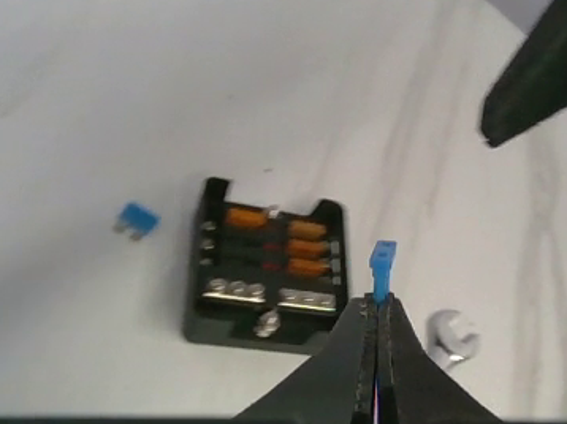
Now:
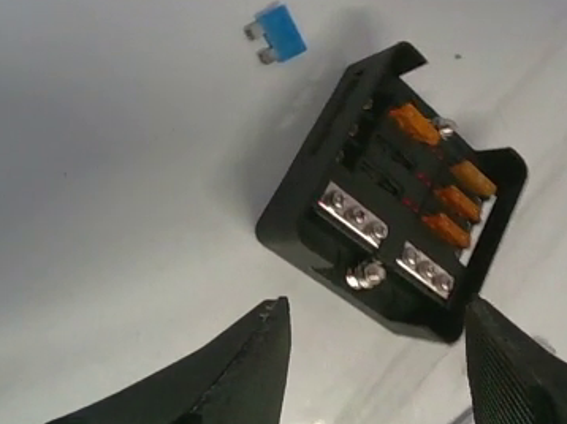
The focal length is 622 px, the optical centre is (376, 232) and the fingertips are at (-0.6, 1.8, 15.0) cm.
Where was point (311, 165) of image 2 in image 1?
[190, 276]
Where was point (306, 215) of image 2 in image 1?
[198, 305]
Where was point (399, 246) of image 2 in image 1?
[276, 293]
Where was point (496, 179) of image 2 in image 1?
[323, 221]
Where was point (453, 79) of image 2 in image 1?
[275, 182]
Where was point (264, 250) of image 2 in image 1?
[195, 346]
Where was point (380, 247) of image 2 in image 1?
[265, 300]
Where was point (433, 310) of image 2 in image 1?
[328, 321]
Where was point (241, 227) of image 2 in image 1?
[171, 339]
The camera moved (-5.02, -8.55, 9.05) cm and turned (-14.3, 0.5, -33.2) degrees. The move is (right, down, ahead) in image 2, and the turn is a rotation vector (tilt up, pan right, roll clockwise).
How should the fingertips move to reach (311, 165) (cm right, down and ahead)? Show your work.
Same point in image 1: (190, 276)
Lens distortion: small
Corrected for the turn = (190, 276) rotated by (14.3, -0.5, 33.2) degrees = (229, 12)
Parallax in y = 12 - 165 = -153 px
Pixels from centre = 12 - 232 = -220 px
Depth = (focal length * move down - pixels from centre * move ahead) / parallax = (622 * (-8.55) - (-220) * 9.05) / (-153) = (-5318.1 - (-1991)) / (-153) = -3327.1 / (-153) = 21.7 cm
Right of the camera = (x - centre x) * depth / focal length = (311 - 376) * 21.7 / 622 = -2.3 cm
Down from the camera = (y - centre y) * depth / focal length = (165 - 232) * 21.7 / 622 = -2.3 cm
From the fingertips = (right, down, depth) - fingertips = (-2.3, -2.3, 21.7) - (-0.6, 1.8, 15.0) = (-1.7, -4.1, 6.7) cm
Between the fingers? no
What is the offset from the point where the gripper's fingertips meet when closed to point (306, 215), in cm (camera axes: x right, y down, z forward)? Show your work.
Same point in image 1: (198, 305)
Lens distortion: small
Corrected for the turn = (198, 305) rotated by (14.3, -0.5, 33.2) degrees = (222, 43)
Parallax in y = 43 - 215 = -172 px
Pixels from centre = 43 - 232 = -189 px
Depth = (focal length * move down - pixels from centre * move ahead) / parallax = (622 * (-8.55) - (-189) * 9.05) / (-172) = (-5318.1 - (-1710.45)) / (-172) = -3607.65 / (-172) = 21.0 cm
Right of the camera = (x - centre x) * depth / focal length = (306 - 376) * 21.0 / 622 = -2.4 cm
Down from the camera = (y - centre y) * depth / focal length = (215 - 232) * 21.0 / 622 = -0.6 cm
From the fingertips = (right, down, depth) - fingertips = (-2.4, -0.6, 21.0) - (-0.6, 1.8, 15.0) = (-1.8, -2.4, 6.0) cm
Between the fingers? no
